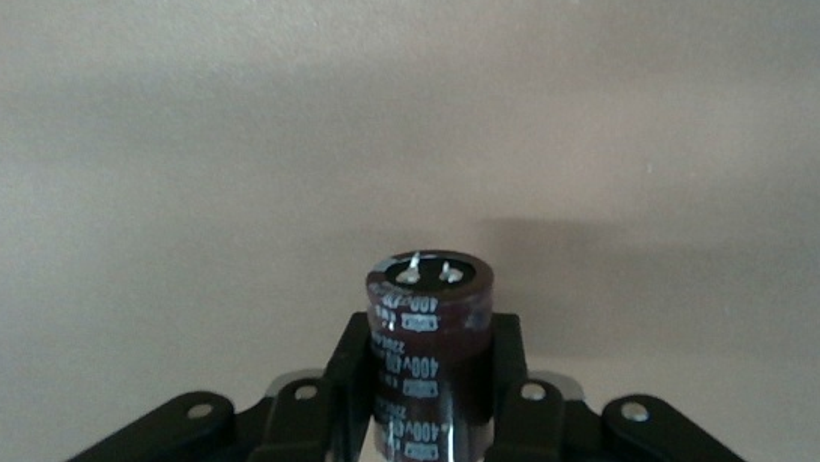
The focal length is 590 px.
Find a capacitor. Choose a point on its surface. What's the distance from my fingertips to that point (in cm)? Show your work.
Where the fingertips would meet: pixel (433, 366), depth ~ 16.4 cm
Capacitor: pixel (423, 358), depth ~ 12.2 cm
Forward = object depth - fingertip depth = 12.2 - 16.4 = -4.2 cm
Right of the fingertips ~ 0.1 cm
Down from the fingertips ~ -1.8 cm
Straight-line distance = sqrt(forward**2 + right**2 + down**2) = sqrt((-4.2)**2 + 0.1**2 + (-1.8)**2) = 4.6 cm
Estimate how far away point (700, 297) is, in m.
0.176
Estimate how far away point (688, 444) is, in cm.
10.0
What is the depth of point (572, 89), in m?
0.166
